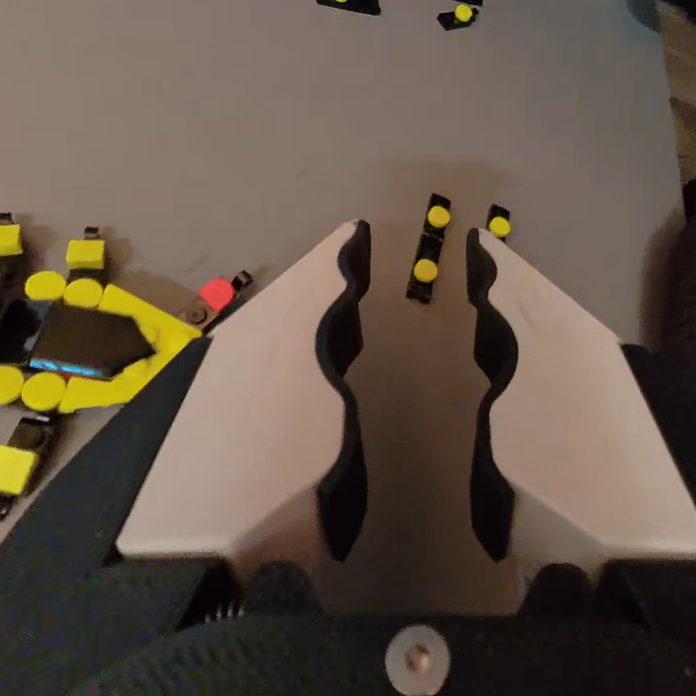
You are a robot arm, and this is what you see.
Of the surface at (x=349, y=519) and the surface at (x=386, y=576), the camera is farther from the surface at (x=386, y=576).
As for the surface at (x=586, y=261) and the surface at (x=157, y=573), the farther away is the surface at (x=586, y=261).
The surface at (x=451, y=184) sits 209 millimetres from the camera.
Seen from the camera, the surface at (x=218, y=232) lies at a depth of 179 millimetres.
